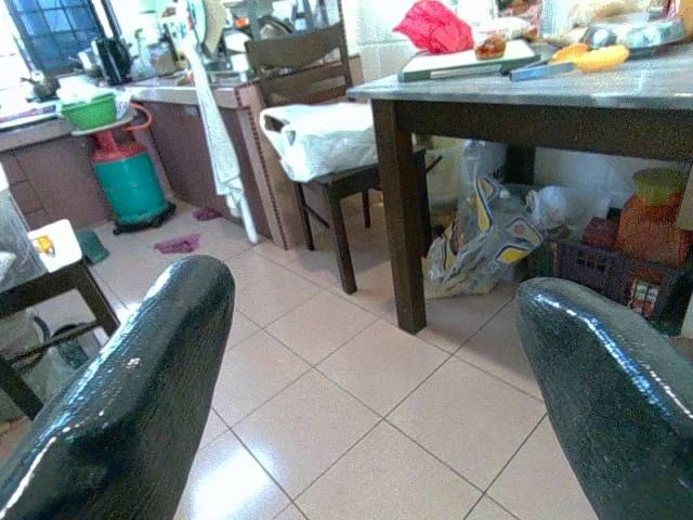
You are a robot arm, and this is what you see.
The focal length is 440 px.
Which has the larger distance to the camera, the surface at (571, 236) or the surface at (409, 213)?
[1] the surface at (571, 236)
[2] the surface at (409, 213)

[1]

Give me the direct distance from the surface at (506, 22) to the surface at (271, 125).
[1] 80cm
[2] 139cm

[1]

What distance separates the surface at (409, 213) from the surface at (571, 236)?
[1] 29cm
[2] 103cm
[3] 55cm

[3]

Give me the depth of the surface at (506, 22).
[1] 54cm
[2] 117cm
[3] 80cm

[2]

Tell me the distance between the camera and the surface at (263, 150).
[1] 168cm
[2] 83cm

[1]

